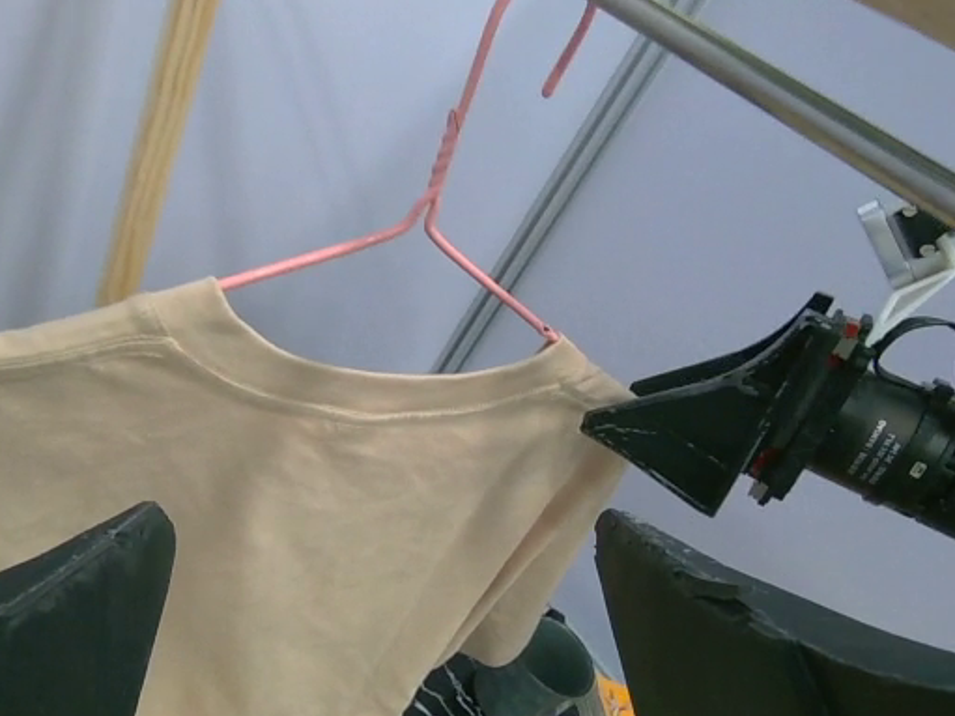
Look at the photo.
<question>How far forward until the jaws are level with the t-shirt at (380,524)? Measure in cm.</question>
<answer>13.4</answer>
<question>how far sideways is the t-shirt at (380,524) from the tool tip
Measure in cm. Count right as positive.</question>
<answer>-0.8</answer>
